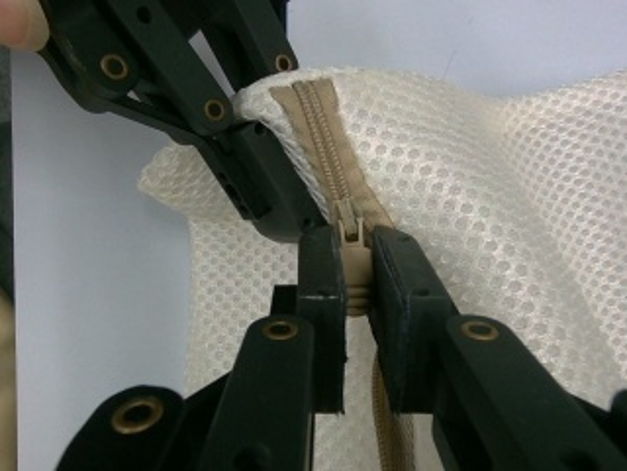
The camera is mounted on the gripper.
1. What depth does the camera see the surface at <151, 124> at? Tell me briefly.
Around 9.6 cm.
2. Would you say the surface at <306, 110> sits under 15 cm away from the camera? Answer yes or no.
Yes
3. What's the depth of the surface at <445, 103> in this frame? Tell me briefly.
Close to 10.0 cm.
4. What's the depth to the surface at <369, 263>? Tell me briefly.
Approximately 8.8 cm.
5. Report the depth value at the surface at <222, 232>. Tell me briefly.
Its depth is about 14.5 cm.
